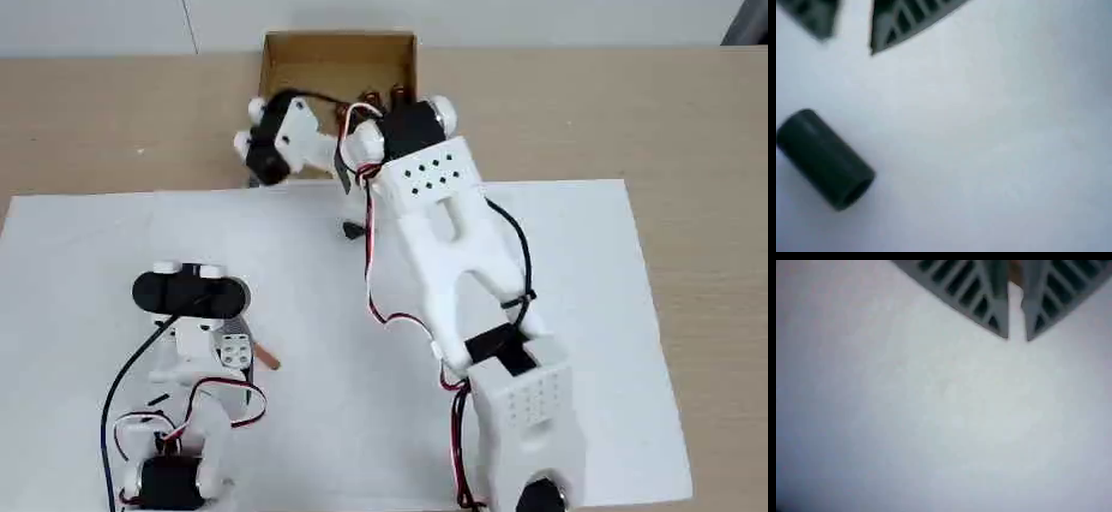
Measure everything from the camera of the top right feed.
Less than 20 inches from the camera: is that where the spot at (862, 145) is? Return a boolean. true
